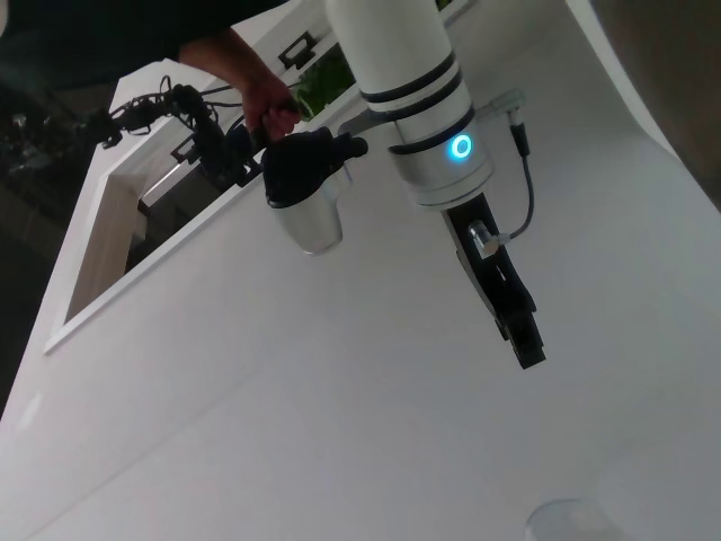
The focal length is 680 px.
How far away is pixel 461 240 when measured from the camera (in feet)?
1.435

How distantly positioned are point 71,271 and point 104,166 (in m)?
0.573

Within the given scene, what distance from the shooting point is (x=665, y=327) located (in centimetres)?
57.9

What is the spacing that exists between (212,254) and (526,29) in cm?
62.7

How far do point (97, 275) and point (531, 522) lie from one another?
143.4cm

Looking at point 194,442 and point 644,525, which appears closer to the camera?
point 644,525

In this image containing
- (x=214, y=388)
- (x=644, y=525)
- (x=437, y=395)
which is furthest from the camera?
(x=214, y=388)

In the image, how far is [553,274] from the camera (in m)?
0.692

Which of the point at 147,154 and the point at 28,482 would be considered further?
the point at 147,154

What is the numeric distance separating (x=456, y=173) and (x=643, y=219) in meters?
0.343

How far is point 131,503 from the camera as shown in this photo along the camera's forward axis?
879mm

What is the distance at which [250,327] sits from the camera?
0.968m

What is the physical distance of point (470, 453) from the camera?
60.9 centimetres

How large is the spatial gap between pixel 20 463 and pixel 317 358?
0.632 metres

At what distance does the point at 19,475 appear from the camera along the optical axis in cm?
111.8

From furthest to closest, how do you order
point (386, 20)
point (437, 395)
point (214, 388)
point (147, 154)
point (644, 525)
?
point (147, 154) > point (214, 388) > point (437, 395) > point (644, 525) > point (386, 20)

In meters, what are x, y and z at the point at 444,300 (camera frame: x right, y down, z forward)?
(0.100, 0.029, 0.748)

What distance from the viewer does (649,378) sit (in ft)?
1.843

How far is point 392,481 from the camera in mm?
636

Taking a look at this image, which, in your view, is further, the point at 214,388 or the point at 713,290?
the point at 214,388

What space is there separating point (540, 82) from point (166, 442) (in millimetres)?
692

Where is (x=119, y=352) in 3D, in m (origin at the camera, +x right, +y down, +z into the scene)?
(-0.398, 0.135, 1.179)

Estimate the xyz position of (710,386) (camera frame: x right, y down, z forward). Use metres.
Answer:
(0.272, 0.086, 0.528)
